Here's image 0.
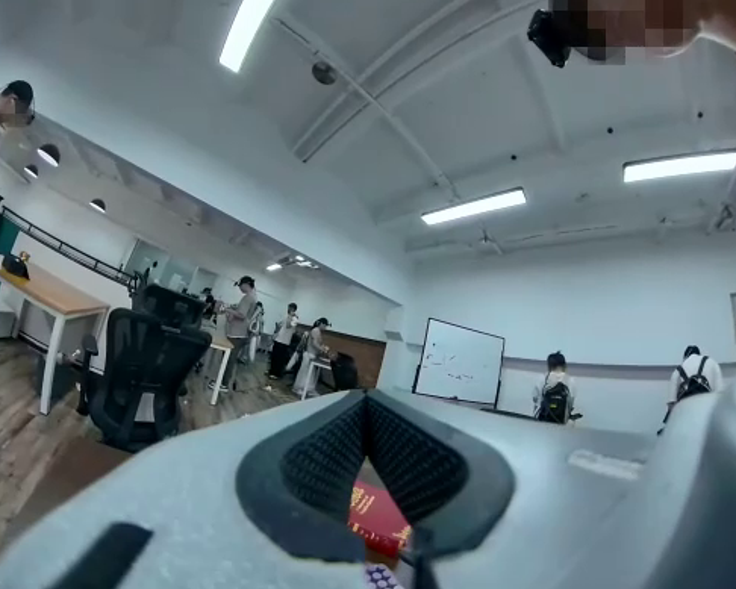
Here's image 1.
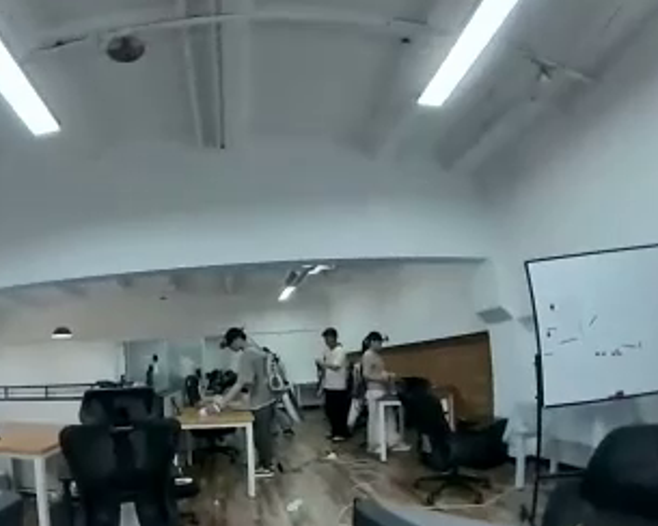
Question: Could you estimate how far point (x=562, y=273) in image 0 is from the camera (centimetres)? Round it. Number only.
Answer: 258

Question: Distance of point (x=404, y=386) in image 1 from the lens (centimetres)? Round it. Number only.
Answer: 258

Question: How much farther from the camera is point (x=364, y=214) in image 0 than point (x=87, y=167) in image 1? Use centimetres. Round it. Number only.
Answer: 89

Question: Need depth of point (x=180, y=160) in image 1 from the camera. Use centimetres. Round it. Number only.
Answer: 306

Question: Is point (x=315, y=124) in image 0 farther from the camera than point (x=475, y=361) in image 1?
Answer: no

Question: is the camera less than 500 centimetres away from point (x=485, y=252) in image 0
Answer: yes

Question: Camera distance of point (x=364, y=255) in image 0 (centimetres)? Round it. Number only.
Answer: 364

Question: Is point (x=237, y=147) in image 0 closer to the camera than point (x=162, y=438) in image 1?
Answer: no

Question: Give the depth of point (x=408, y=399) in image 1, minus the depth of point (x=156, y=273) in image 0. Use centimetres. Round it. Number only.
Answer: -141

